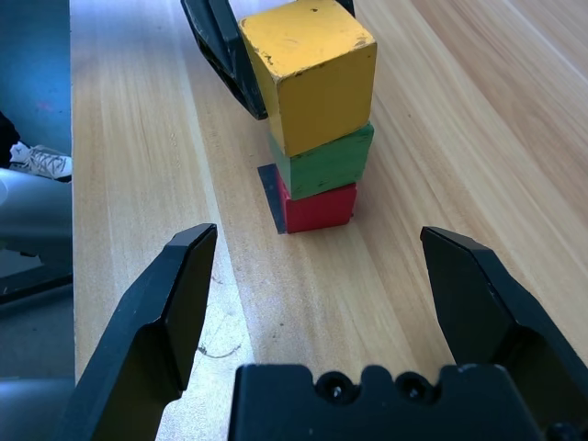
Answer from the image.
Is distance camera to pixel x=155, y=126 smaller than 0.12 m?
No.
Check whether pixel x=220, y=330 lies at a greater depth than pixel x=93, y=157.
No.
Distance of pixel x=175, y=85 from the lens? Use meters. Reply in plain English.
About 0.29 m.
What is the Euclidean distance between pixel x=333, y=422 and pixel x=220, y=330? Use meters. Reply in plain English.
Roughly 0.15 m in a straight line.
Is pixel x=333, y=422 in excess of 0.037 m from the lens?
Yes.
